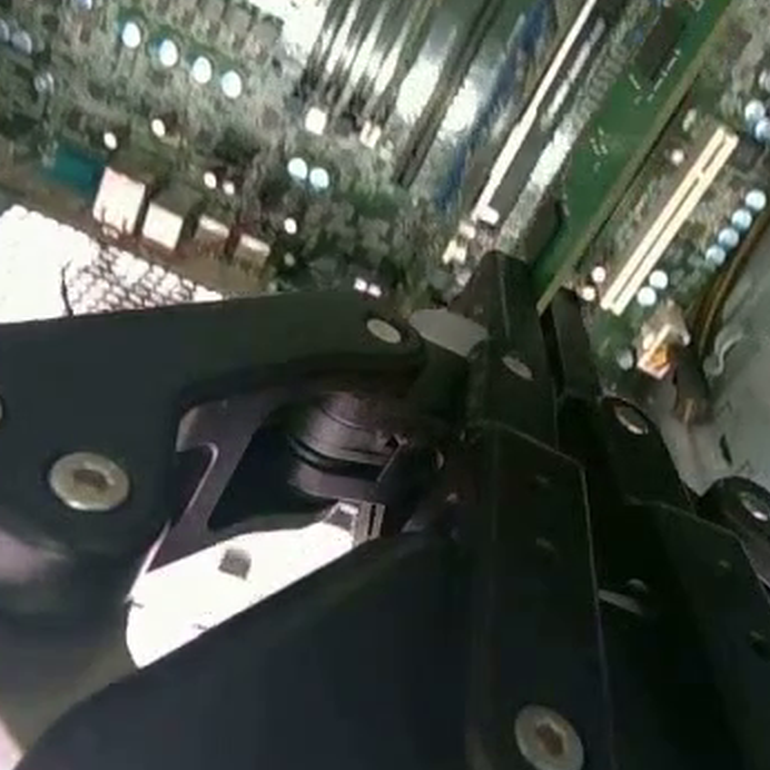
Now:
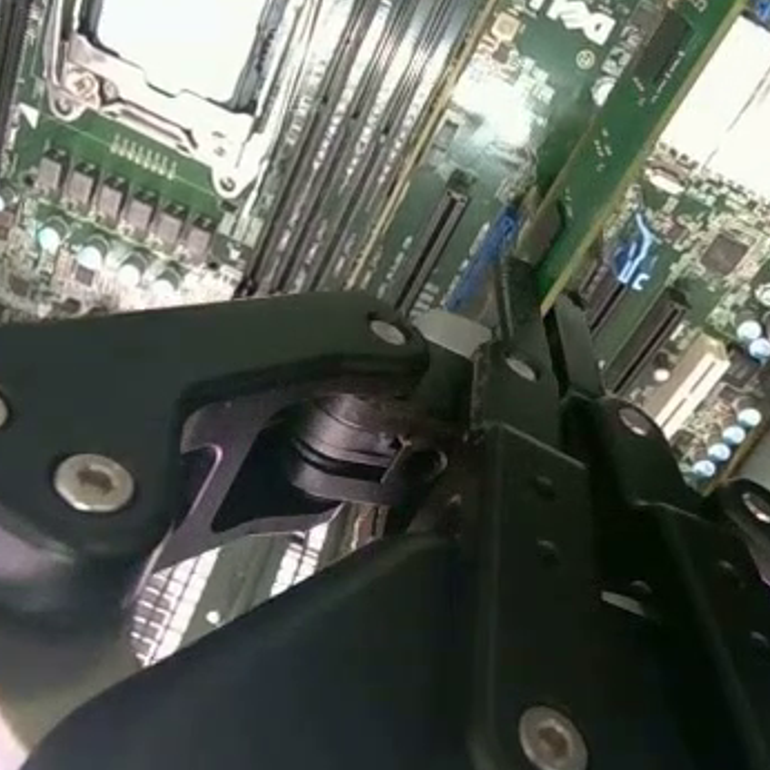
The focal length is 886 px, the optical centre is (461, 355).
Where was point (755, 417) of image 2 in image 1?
[760, 199]
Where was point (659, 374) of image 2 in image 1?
[674, 157]
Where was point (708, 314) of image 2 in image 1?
[717, 103]
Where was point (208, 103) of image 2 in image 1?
out of view
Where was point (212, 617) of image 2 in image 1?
hidden
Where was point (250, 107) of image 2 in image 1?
out of view
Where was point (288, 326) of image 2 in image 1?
on the gripper
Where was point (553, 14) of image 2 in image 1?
out of view
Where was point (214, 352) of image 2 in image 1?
on the gripper
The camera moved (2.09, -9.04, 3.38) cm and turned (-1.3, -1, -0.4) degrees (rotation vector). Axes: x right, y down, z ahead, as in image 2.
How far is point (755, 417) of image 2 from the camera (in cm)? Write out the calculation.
Same point in image 1: (760, 199)
Lens distortion: small
With the camera's turn undone = (760, 199) rotated by (1.3, 1, 0.4) degrees = (780, 179)
Disparity in y = 179 − 417 = -238 px
Pixels from centre = 179 − 355 = -176 px
Depth = (focal length × move down − pixels from centre × move ahead) ÷ disparity = (886 × (-9.04) − (-176) × 3.38) ÷ (-238) = (-8009.44 − (-594.88)) ÷ (-238) = -7414.56 ÷ (-238) = 31.2 cm
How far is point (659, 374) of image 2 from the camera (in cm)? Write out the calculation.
Same point in image 1: (674, 157)
Lens distortion: small
With the camera's turn undone = (674, 157) rotated by (1.3, 1, 0.4) degrees = (693, 136)
Disparity in y = 136 − 374 = -238 px
Pixels from centre = 136 − 355 = -219 px
Depth = (focal length × move down − pixels from centre × move ahead) ÷ disparity = (886 × (-9.04) − (-219) × 3.38) ÷ (-238) = (-8009.44 − (-740.22)) ÷ (-238) = -7269.22 ÷ (-238) = 30.5 cm
